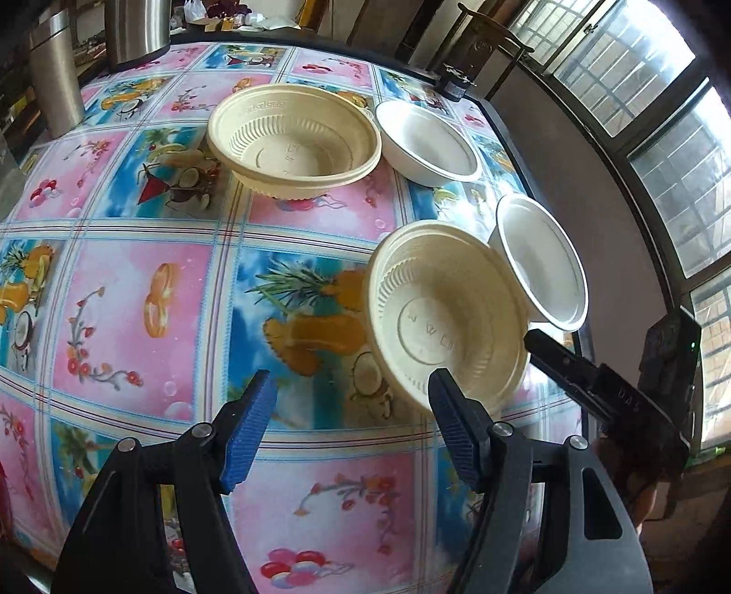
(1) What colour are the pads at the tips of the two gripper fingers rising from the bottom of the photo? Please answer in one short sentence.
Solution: The pads are blue.
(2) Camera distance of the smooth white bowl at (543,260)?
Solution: 27.3 centimetres
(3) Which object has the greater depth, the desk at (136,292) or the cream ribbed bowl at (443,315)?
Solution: the cream ribbed bowl
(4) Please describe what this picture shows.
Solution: The picture shows beige and white bowls on a table with a colourful patterned covering, with gripper fingers in the foreground, another black gripper at the right and windows beyond the table.
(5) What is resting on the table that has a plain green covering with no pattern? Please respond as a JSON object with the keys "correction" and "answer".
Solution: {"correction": "The table covering is not plain green; it has a pattern of pink and blue squares with printed fruit.", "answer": "Several bowls are resting on the table."}
